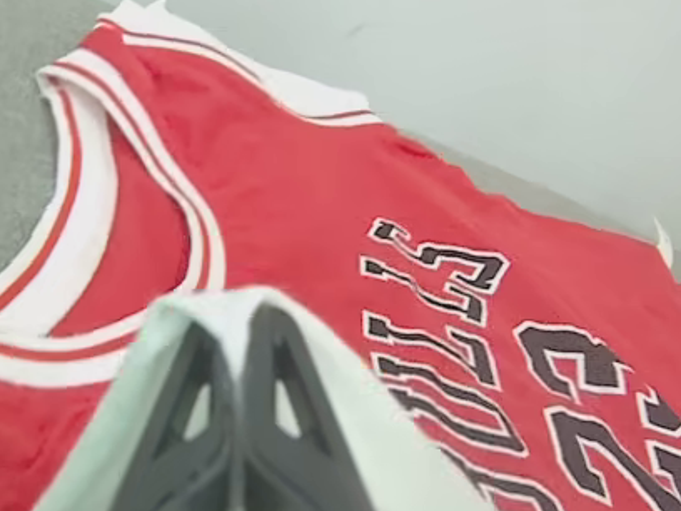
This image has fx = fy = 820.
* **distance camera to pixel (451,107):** 28.4 in
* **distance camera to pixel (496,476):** 11.3 in
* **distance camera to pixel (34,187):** 10.5 in
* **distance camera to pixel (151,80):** 13.3 in
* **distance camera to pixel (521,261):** 16.0 in
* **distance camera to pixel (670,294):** 19.4 in
